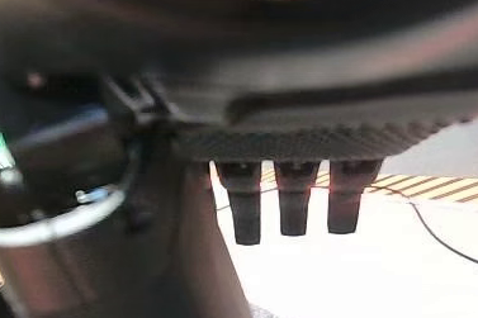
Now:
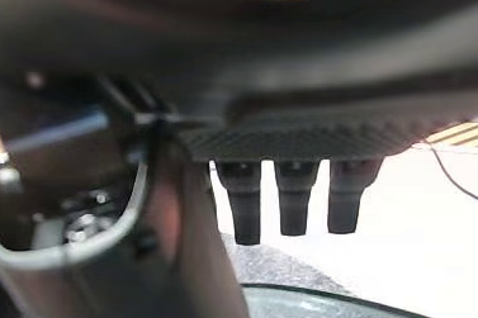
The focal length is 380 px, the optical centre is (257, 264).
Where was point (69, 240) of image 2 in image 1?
moved
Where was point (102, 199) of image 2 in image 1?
moved
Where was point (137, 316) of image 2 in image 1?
on the gripper
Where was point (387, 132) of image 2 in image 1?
on the gripper
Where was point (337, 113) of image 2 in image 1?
on the gripper
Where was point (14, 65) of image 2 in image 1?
on the gripper
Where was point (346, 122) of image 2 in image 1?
on the gripper
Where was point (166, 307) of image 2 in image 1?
on the gripper
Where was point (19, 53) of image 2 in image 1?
on the gripper
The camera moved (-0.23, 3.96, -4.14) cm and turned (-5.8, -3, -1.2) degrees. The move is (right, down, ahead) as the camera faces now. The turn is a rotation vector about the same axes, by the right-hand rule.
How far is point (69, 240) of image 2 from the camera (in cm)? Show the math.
In image 1: it moved, so can't triangulate
Estimated depth ~ 5.7 cm
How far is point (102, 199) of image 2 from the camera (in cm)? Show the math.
In image 1: it moved, so can't triangulate
Estimated depth ~ 5.9 cm
